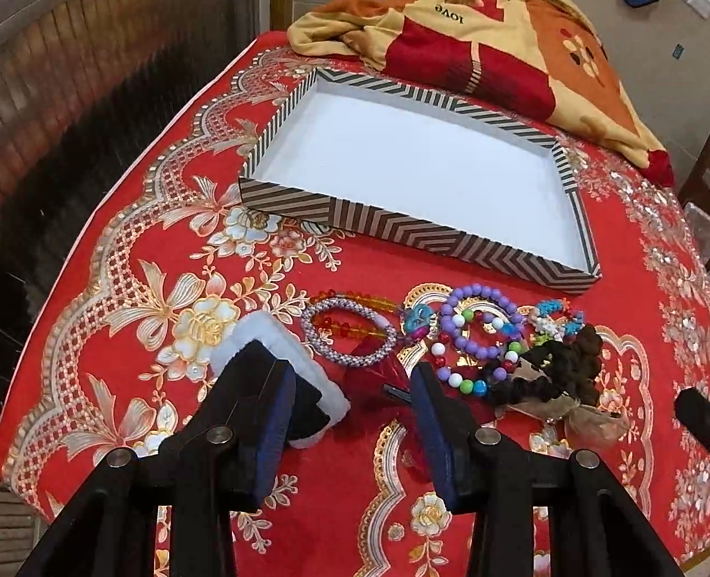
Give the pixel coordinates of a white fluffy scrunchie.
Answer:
(265, 338)

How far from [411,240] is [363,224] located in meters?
0.041

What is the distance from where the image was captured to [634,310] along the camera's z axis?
29.3cm

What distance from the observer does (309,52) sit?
449mm

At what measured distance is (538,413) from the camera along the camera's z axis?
19.7 cm

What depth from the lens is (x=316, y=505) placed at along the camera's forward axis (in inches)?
7.14

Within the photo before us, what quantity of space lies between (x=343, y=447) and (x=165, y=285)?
17.7 centimetres

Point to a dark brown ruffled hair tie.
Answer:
(556, 372)

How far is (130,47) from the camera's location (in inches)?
12.40

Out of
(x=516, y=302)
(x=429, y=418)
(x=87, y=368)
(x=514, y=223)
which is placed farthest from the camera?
(x=514, y=223)

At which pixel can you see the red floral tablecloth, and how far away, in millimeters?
[131,270], 242 millimeters

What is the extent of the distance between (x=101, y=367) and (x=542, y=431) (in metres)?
0.335

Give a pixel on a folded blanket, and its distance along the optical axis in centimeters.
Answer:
(496, 35), 43.7 centimeters

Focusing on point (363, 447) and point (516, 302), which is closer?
point (363, 447)

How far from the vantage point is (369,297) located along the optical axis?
0.250m

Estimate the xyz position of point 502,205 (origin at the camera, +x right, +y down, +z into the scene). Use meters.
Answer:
(0.153, -0.086, 0.328)

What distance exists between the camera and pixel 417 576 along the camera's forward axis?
16.2 cm

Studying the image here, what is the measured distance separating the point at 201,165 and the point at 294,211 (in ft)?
0.413

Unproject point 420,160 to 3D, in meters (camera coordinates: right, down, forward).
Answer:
(0.070, -0.135, 0.344)

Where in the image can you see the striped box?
(300, 203)

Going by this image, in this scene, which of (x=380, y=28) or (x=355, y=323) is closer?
(x=355, y=323)

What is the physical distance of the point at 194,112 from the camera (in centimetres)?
35.6
